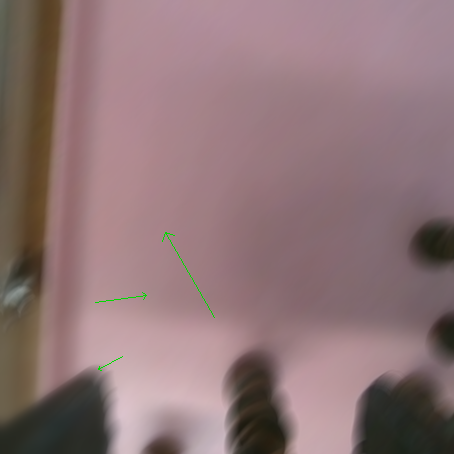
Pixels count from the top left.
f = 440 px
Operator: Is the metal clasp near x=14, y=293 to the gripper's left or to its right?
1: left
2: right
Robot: 1
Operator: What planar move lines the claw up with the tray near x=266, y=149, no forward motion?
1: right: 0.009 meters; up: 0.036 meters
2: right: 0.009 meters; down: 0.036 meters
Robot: 1
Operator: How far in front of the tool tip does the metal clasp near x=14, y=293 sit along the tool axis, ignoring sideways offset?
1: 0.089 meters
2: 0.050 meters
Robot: 2
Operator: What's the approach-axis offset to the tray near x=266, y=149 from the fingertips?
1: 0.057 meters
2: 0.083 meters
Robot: 2
